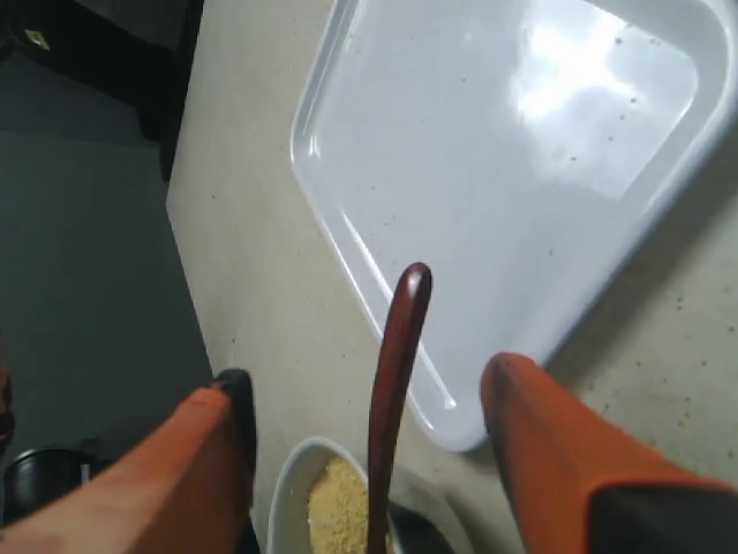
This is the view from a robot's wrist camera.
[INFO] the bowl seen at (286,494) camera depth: 0.271m.
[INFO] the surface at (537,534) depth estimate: 0.097m.
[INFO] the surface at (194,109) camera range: 0.695m.
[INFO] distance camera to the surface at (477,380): 0.232m.
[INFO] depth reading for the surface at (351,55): 0.349m.
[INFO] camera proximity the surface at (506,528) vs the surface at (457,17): The surface at (506,528).
